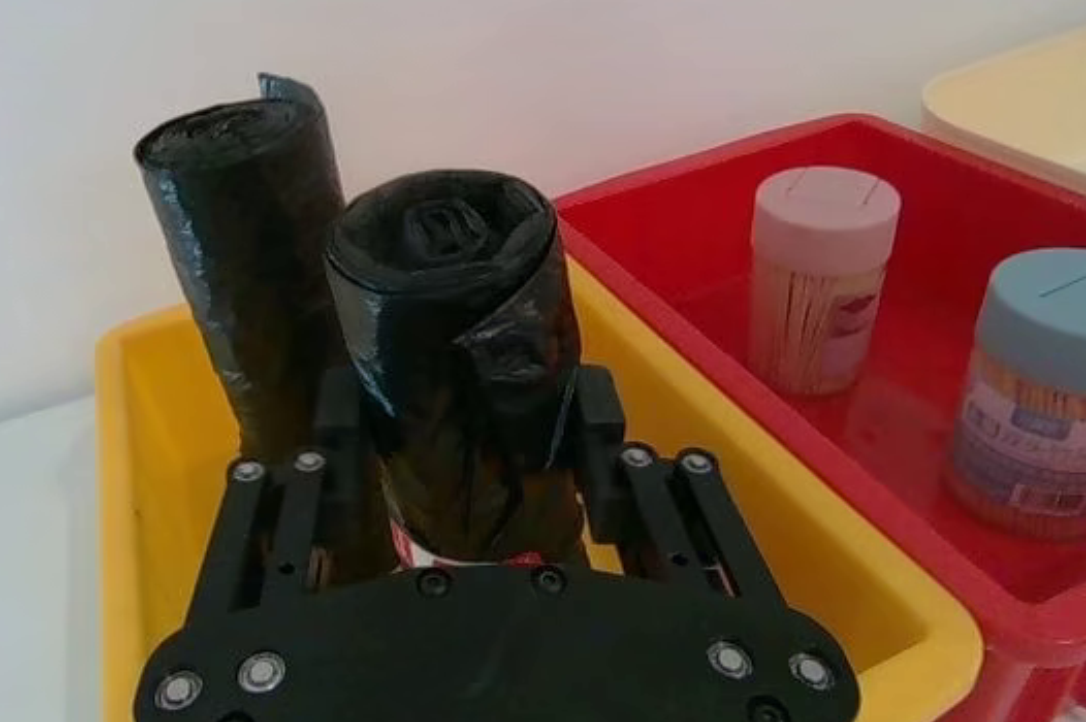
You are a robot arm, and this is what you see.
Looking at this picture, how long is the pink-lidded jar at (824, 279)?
Roughly 9.8 centimetres
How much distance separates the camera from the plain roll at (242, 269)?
Roughly 21.4 centimetres
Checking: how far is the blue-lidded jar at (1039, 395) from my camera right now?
Roughly 25.2 centimetres
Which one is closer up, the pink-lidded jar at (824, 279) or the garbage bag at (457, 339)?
The garbage bag
